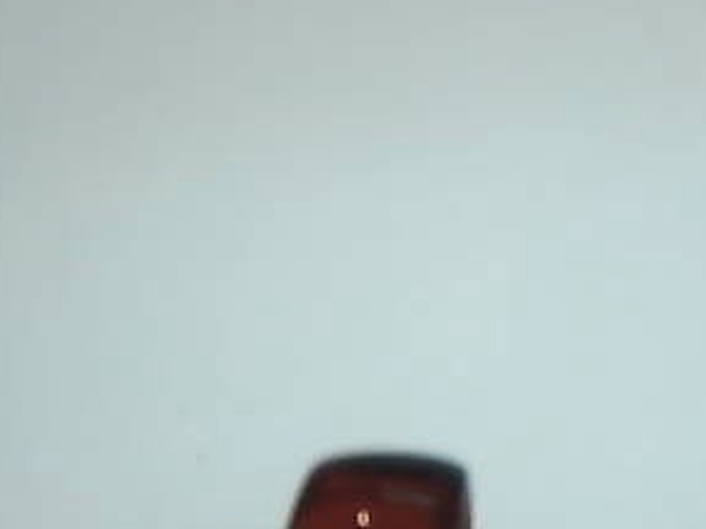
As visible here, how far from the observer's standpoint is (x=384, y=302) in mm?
155

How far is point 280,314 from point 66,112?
0.206ft

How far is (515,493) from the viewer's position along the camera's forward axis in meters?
0.132

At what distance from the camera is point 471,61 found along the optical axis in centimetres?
18.8

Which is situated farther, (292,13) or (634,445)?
(292,13)

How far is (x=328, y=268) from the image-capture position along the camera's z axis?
0.161 m

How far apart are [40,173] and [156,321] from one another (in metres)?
0.041

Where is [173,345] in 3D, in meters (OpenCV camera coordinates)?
(-0.025, 0.011, 0.157)

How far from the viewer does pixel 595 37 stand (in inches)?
7.38

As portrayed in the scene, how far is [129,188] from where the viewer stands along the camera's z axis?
0.590 feet

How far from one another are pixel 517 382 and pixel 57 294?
0.070 m

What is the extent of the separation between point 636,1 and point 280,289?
85 millimetres

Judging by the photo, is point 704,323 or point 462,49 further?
point 462,49

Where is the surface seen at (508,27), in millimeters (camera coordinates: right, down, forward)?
(27, -42, 193)

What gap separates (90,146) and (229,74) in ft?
0.088

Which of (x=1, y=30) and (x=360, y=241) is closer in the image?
(x=360, y=241)

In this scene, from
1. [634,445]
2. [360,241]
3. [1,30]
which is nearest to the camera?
[634,445]

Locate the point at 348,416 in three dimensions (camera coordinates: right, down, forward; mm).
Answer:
(-1, 20, 143)

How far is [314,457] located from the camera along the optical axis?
0.460ft

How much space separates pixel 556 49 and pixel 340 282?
6.1 centimetres

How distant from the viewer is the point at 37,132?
192 mm

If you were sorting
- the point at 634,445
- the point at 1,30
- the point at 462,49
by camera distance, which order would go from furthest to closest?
the point at 1,30 > the point at 462,49 > the point at 634,445

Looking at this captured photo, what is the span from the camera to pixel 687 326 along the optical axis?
14.4cm
